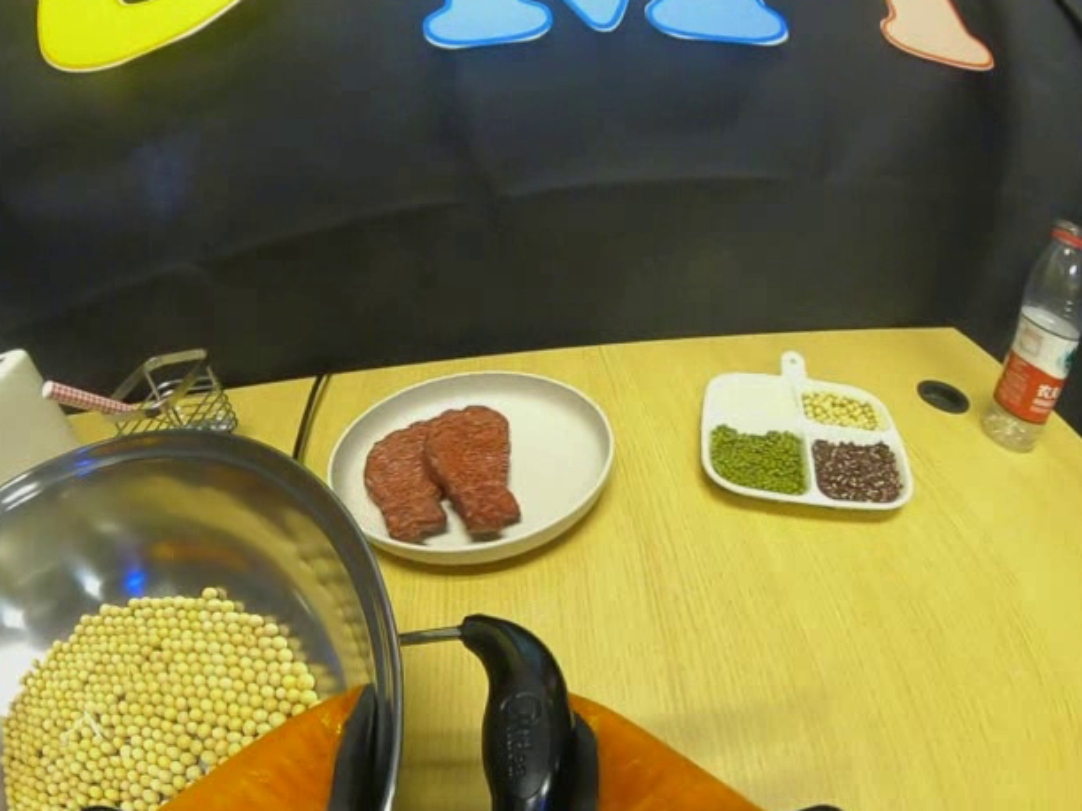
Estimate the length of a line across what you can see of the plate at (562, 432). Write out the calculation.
True size: about 20.6 cm
Edges: (328, 468), (608, 468)
Apparent size = 608 - 328 = 280 px
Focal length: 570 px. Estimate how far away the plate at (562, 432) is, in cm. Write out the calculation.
Distance from the camera = focal length * true size / apparent size = 570 * 20.6 / 280 = 41.9 cm
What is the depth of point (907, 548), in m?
0.288
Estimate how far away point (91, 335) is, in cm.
58.8
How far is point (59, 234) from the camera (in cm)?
50.4
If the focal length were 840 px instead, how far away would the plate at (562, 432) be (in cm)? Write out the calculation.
Distance from the camera = focal length * true size / apparent size = 840 * 20.6 / 280 = 61.8 cm
